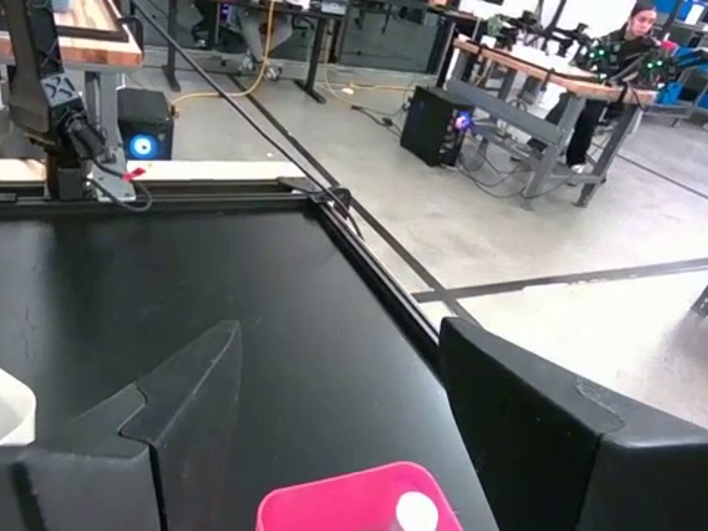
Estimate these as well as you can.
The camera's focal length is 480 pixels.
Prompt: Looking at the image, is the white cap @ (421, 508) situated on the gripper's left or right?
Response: right

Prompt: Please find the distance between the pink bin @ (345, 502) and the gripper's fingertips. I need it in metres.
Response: 0.251

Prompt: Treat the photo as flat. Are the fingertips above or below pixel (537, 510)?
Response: above

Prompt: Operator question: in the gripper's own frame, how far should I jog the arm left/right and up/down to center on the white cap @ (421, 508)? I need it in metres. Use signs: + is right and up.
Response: (0.063, -0.201)

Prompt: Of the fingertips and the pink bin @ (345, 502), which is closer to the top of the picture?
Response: the fingertips

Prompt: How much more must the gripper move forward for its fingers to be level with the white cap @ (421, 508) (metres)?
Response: 0.135

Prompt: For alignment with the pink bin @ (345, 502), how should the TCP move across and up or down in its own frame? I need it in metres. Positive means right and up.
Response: (0.016, -0.205)

